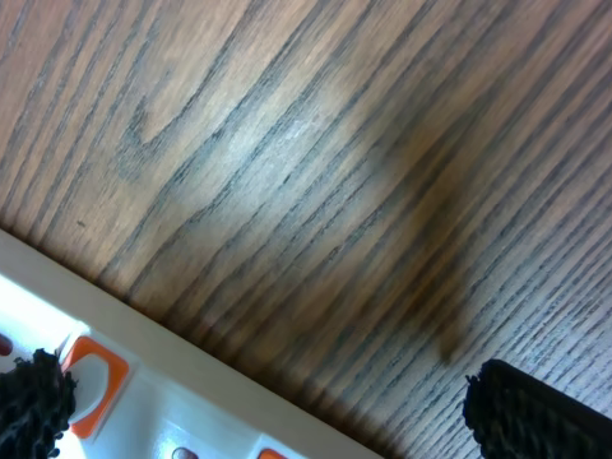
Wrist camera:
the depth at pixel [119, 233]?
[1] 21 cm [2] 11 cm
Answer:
2
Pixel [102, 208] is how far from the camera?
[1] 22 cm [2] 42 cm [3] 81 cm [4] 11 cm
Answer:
4
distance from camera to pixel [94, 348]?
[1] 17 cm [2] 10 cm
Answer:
2
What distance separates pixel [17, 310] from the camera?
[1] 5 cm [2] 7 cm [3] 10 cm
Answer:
3
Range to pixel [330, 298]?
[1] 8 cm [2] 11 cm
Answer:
2
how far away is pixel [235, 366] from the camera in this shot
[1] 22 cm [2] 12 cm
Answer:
2
